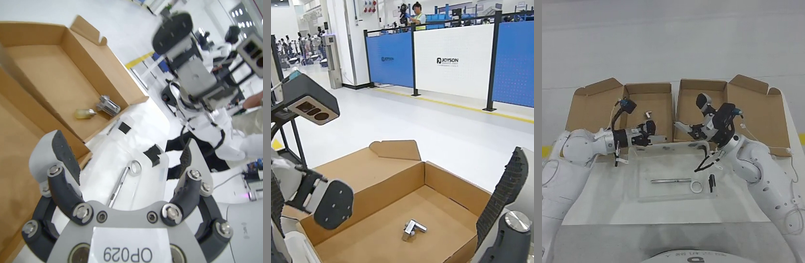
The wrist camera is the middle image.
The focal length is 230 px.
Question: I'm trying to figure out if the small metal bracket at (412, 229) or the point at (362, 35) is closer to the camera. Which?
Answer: small metal bracket at (412, 229)

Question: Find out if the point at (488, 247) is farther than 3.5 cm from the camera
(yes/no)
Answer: yes

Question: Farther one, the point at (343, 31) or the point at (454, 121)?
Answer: point at (343, 31)

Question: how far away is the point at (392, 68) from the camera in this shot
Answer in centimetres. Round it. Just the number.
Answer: 383

